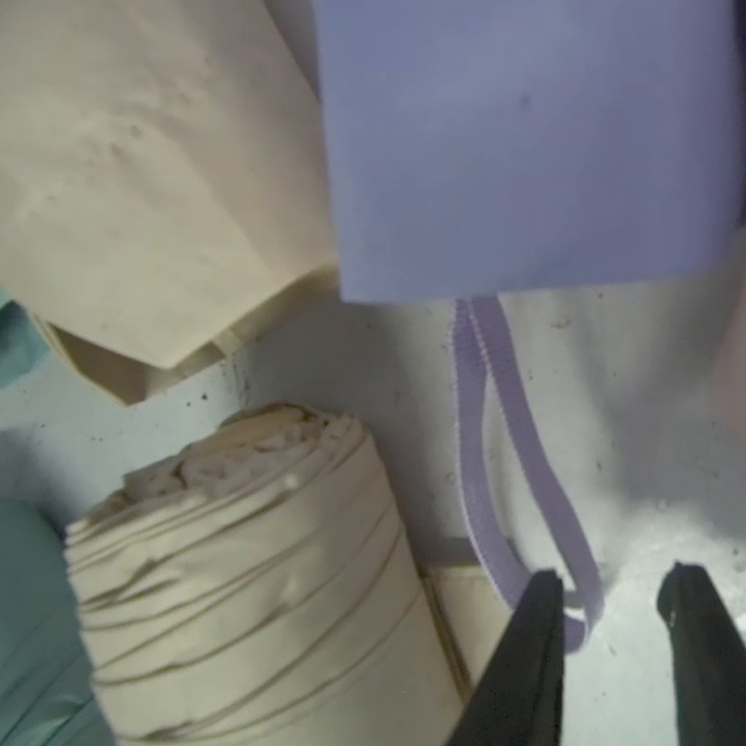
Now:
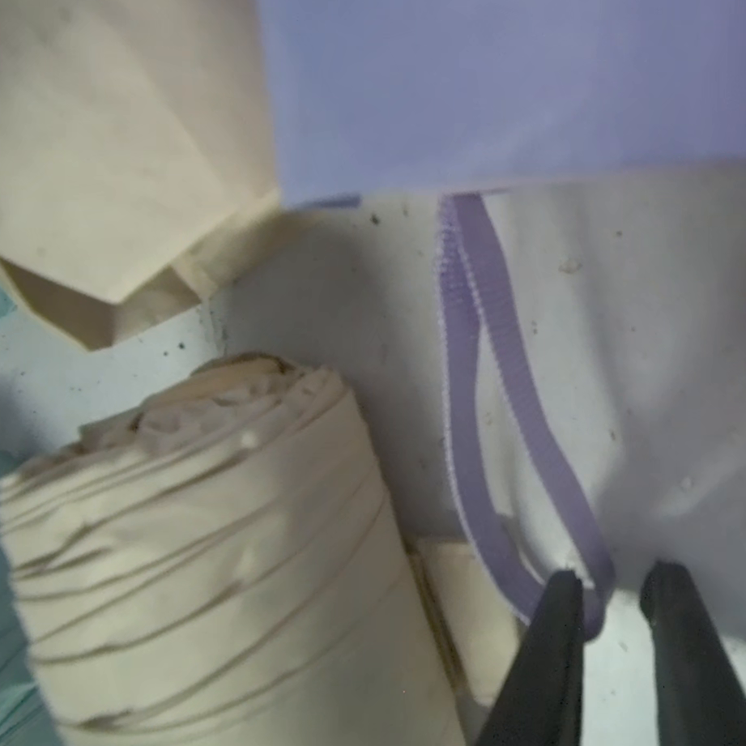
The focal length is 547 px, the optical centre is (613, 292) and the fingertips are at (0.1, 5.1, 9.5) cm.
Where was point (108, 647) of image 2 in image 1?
[172, 666]
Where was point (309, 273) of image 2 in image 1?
[327, 330]
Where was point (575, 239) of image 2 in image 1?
[564, 300]
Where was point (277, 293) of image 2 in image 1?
[297, 348]
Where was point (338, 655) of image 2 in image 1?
[369, 665]
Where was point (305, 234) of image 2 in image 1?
[324, 297]
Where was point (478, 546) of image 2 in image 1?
[487, 564]
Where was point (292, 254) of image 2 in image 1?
[312, 313]
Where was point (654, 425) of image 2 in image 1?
[634, 455]
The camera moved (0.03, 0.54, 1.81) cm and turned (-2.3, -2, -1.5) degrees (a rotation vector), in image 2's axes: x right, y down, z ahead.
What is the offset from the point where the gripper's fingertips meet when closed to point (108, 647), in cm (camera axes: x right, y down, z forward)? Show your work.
Same point in image 1: (172, 666)
Lens distortion: small
Without the rotation = (172, 666) rotated by (2.3, 2, 1.5) degrees = (204, 615)
Disparity in x = 204 − 108 = 96 px
Pixels from centre = 204 − 613 = -409 px
Depth = (focal length × move right − pixels from centre × move ahead) / disparity = (547 × 0.03 − (-409) × 1.81) / 96 = (16.41 − (-740.29)) / 96 = 756.7 / 96 = 7.9 cm
Right of the camera ≈ -7.3 cm
Down from the camera ≈ 4.8 cm
Offset = (right, down, depth) − fingertips = (-7.3, 4.8, 7.9) − (0.1, 5.1, 9.5) = (-7.4, -0.3, -1.6) cm
If I closed now, would that point be between the fingertips? no
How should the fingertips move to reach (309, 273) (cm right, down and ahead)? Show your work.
Same point in image 1: (327, 330)
Lens distortion: small
Without the rotation = (327, 330) rotated by (2.3, 2, 1.5) degrees = (351, 300)
Disparity in x = 351 − 309 = 42 px
Pixels from centre = 351 − 613 = -262 px
Depth = (focal length × move right − pixels from centre × move ahead) / disparity = (547 × 0.03 − (-262) × 1.81) / 42 = (16.41 − (-474.22)) / 42 = 490.63 / 42 = 11.7 cm
Right of the camera = (x − centre x) × depth / focal length = (309 − 613) × 11.7 / 547 = -6.5 cm
Down from the camera = (y − centre y) × depth / focal length = (273 − 292) × 11.7 / 547 = -0.4 cm
Offset = (right, down, depth) − fingertips = (-6.5, -0.4, 11.7) − (0.1, 5.1, 9.5) = (-6.6, -5.5, 2.2) cm
If I closed now, would that point be between the fingertips? no
